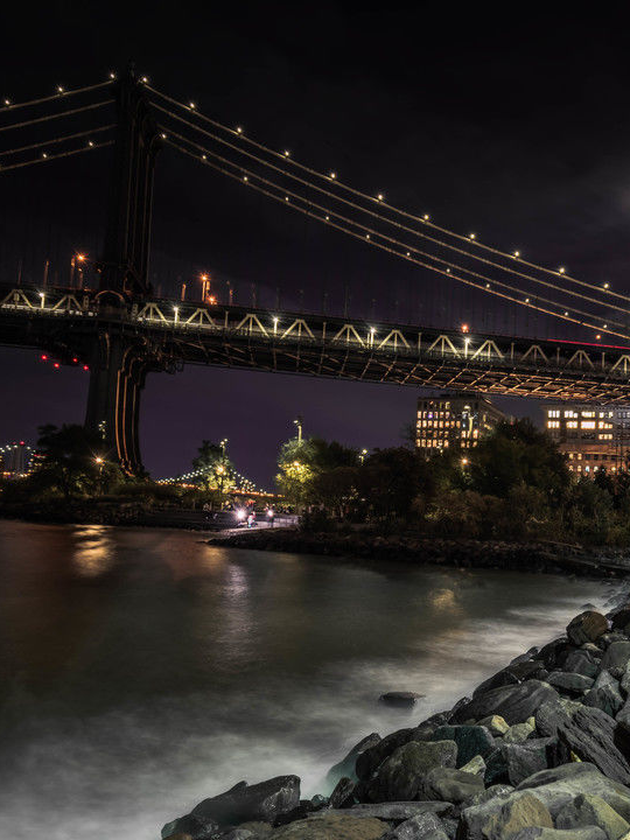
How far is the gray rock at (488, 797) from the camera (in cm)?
482.6
